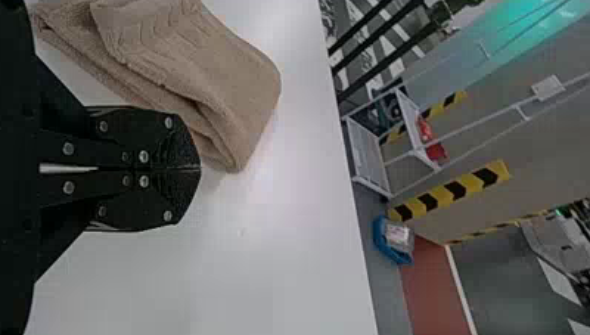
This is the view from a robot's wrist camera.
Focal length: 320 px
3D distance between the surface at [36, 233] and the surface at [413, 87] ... 2.67 m
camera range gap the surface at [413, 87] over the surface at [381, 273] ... 0.62 m
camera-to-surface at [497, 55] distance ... 2.05 m
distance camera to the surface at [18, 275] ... 0.10 m
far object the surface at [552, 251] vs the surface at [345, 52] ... The surface at [552, 251]
